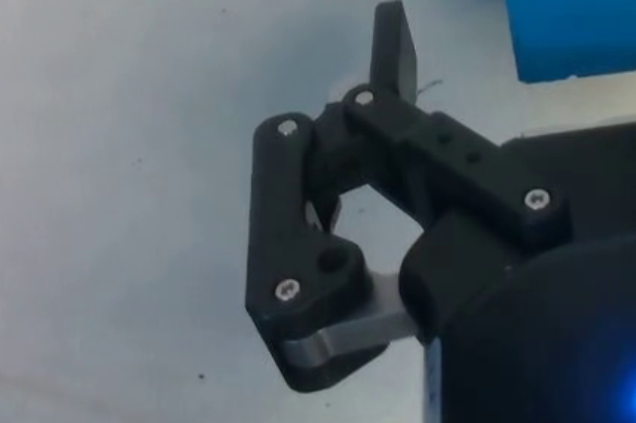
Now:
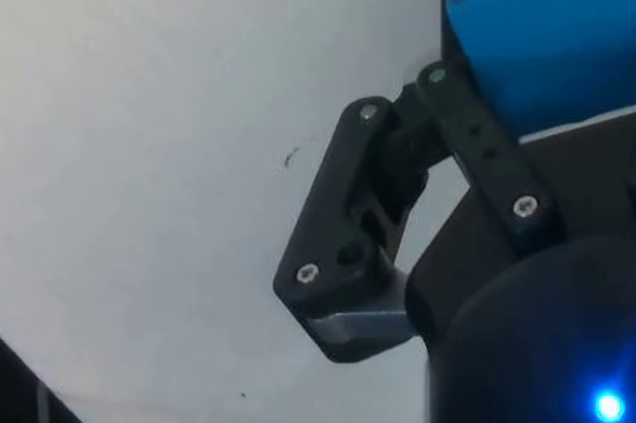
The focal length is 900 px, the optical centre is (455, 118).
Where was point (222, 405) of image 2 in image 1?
[167, 384]
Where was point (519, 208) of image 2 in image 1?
moved
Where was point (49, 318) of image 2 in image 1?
out of view
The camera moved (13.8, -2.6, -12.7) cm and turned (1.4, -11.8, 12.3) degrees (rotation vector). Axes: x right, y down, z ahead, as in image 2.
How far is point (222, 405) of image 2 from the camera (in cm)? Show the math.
Match in image 1: (167, 384)
Lens distortion: small
With the camera's turn undone = (167, 384) rotated by (-1.4, 11.8, -12.3) degrees = (421, 432)
Shift in x = 421 − 222 = 199 px
Pixels from centre = 421 − 455 = -34 px
Depth = (focal length × move right − pixels from centre × move ahead) / shift = (900 × 13.8 − (-34) × (-12.7)) / 199 = (12420 − 431.8) / 199 = 11988.2 / 199 = 60.2 cm
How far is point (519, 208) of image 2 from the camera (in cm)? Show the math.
Match in image 1: it moved, so can't triangulate
Depth by eye ≈ 13.7 cm
